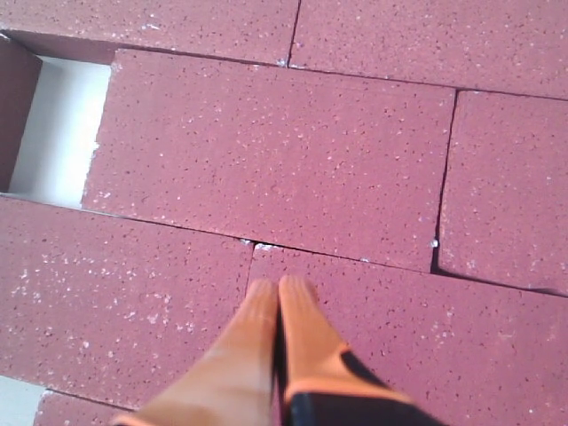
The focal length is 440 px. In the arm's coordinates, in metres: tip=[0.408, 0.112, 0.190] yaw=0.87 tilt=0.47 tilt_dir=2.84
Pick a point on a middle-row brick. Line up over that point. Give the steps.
Middle-row brick: at (276, 160)
Going straight down, the gripper lands at: (324, 264)
Error right in the picture ~ -0.033 m
Error up in the picture ~ 0.067 m
Picture right, in the arm's axes = (cos(yaw), sin(yaw)) = (cos(0.87), sin(0.87)) = (0.645, 0.764)
Picture up, in the arm's axes = (-sin(yaw), cos(yaw)) = (-0.764, 0.645)
Move = error right * picture right + error up * picture up = -0.033 * (0.645, 0.764) + 0.067 * (-0.764, 0.645) = (-0.072, 0.018) m
New position = tip + move = (0.408, 0.112) + (-0.072, 0.018) = (0.336, 0.130) m
Length of the move = sqrt((-0.072)**2 + 0.018**2) = 0.074 m
Lined up before moving (within 0.02 m)? 0.074 >= 0.02, so no
